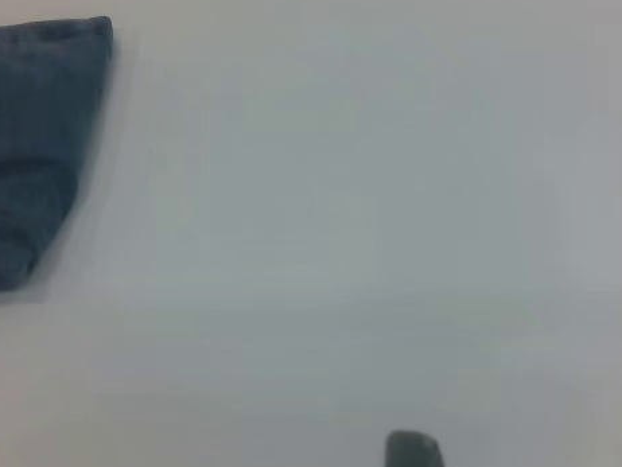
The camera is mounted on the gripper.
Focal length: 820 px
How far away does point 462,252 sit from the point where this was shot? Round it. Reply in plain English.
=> Along the camera's viewing axis, point 462,252 is 48 centimetres out.
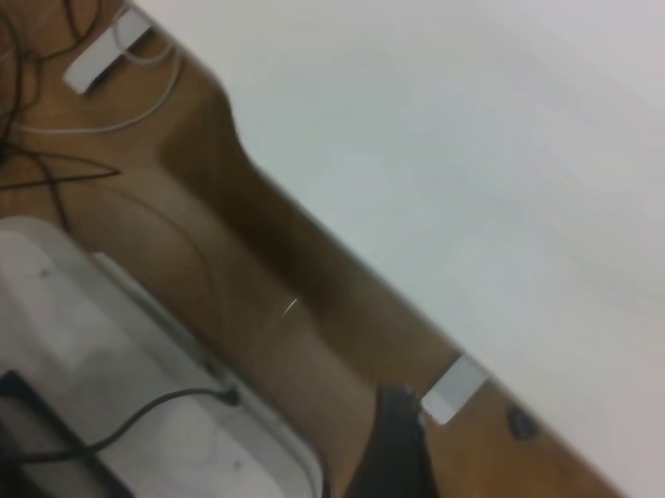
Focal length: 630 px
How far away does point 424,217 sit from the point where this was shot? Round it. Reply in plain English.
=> Along the camera's viewing axis, point 424,217 is 37 centimetres out.
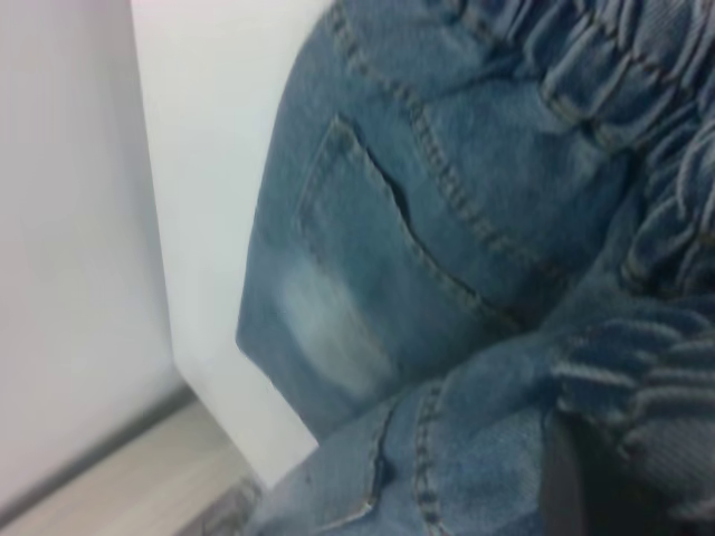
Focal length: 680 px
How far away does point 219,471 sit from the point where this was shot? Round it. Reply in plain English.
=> Along the camera's viewing axis, point 219,471 is 112 centimetres out.
